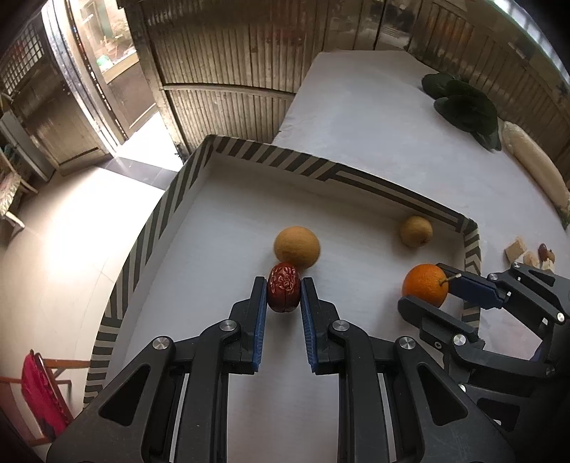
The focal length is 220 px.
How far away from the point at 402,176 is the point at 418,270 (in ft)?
0.346

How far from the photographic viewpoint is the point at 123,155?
4.149 feet

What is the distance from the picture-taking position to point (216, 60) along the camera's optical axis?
0.514m

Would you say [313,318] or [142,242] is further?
[142,242]

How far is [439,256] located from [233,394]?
0.181m

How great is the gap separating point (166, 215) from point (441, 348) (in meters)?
0.182

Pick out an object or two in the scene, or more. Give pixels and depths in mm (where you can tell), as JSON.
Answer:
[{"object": "long white vegetable", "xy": [534, 167]}, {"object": "round tan fruit", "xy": [296, 247], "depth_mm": 125}, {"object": "wrinkled red date", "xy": [284, 291], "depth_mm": 110}]

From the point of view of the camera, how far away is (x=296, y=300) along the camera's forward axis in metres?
0.112

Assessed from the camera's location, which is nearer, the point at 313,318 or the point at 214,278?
the point at 313,318

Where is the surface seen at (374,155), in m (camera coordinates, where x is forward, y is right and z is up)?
(0.192, 0.089, 0.075)

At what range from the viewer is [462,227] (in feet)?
0.430

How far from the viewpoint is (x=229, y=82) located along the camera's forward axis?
58.9cm

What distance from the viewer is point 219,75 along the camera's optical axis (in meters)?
0.570

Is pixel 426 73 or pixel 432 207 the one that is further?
pixel 426 73

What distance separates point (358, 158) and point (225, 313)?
0.563ft

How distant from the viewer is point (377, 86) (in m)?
0.258

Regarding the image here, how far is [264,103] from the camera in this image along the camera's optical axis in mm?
634

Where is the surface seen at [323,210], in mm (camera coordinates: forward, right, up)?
(158, 30, 16)
